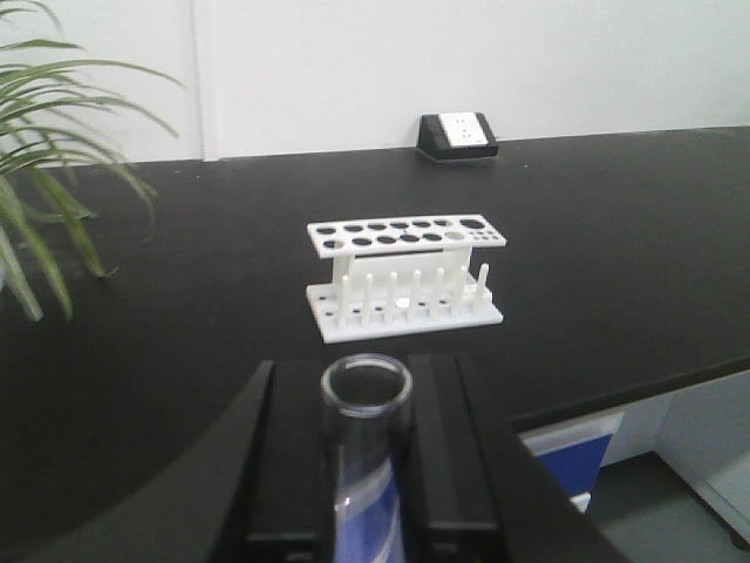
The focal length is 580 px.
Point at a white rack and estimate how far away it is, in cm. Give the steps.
Pixel: (402, 280)
Endpoints: (402, 217), (411, 332)
Apparent size = sqrt((411 - 402)^2 + (332 - 217)^2) = 115 px
Real size: about 13.6 cm
Distance from the camera = focal length * real size / apparent size = 580 * 13.6 / 115 = 68.6 cm
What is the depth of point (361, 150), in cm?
117.9
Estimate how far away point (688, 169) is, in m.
1.235
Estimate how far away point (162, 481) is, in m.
0.079
